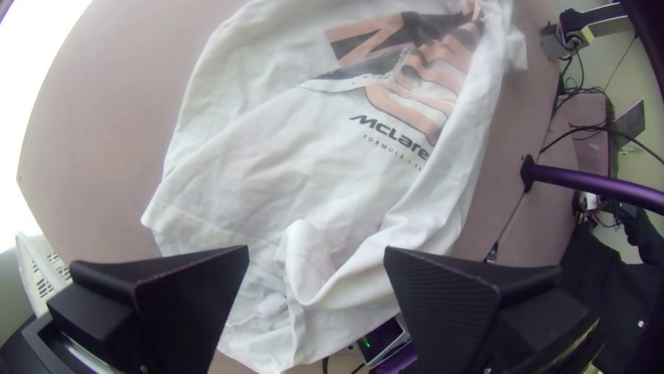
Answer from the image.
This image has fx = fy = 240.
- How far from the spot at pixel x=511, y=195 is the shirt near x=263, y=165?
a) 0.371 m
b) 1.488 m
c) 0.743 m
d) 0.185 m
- a) 0.371 m
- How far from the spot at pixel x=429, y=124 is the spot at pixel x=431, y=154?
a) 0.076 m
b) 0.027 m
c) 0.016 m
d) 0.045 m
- b) 0.027 m
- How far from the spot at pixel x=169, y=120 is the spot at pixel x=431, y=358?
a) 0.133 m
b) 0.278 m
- b) 0.278 m
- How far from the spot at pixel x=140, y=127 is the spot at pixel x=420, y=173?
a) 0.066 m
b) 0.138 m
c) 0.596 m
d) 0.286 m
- d) 0.286 m
